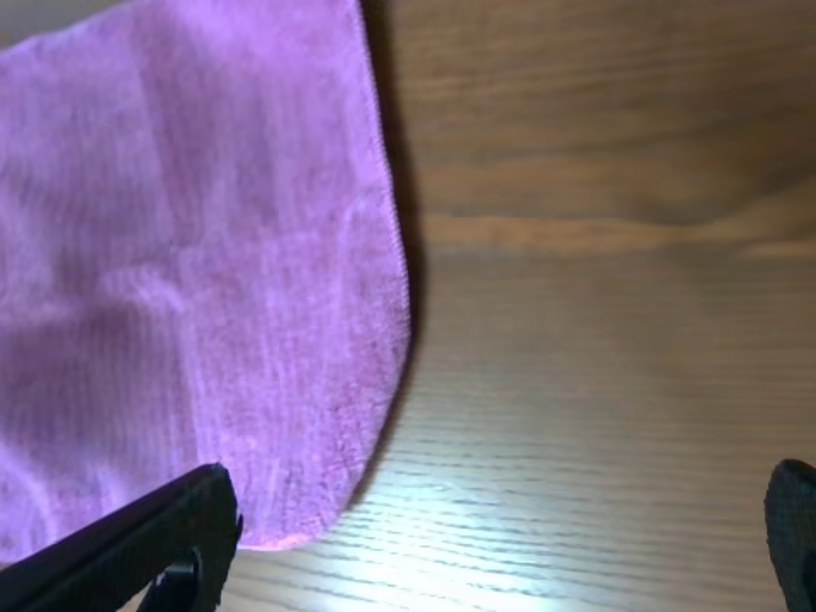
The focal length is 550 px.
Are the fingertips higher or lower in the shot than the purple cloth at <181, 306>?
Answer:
lower
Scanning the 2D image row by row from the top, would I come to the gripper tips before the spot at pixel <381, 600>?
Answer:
yes
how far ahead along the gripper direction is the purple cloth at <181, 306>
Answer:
~0.183 m
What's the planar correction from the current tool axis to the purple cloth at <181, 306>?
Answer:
left by 0.161 m; down by 0.048 m
